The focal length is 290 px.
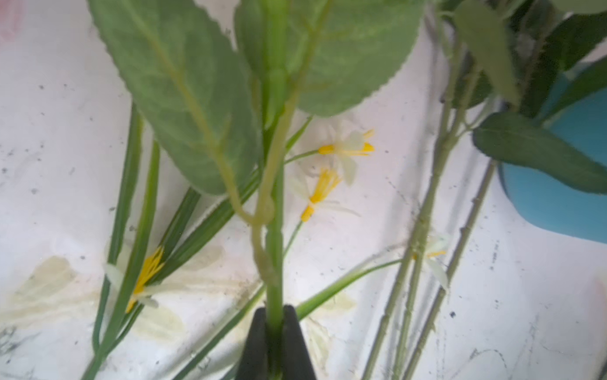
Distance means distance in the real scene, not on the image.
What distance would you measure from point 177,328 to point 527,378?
0.28 meters

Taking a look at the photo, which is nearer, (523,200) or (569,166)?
(569,166)

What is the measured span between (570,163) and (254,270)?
0.14 metres

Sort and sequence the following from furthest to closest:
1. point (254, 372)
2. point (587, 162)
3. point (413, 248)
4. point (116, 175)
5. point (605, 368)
point (605, 368) > point (413, 248) > point (587, 162) > point (116, 175) > point (254, 372)

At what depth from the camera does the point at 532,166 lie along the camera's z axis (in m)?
0.14

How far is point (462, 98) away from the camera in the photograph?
158mm

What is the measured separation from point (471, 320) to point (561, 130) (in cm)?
12.5

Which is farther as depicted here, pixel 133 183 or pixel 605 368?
pixel 605 368

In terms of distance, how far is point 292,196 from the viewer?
140 millimetres

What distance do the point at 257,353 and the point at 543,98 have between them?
0.18m

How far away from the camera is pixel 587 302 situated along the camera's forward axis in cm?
28.7

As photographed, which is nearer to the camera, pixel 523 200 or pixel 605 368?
pixel 523 200

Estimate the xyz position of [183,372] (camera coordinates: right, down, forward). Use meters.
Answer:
(-0.053, 0.074, 0.133)

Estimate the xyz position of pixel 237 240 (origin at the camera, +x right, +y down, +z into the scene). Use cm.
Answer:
(-3.0, 2.1, 13.3)

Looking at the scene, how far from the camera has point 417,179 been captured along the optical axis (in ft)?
0.57

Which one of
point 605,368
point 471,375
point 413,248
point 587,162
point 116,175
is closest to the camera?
point 116,175

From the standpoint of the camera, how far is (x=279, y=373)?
0.08m

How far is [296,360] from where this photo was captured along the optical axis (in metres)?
0.07

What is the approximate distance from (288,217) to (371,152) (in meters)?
0.05

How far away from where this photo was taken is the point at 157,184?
11.2cm

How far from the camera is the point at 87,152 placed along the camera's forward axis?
0.10 m

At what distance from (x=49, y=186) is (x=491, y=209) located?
0.24 meters

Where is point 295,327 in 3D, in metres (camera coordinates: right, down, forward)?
(-0.003, 0.036, 0.088)
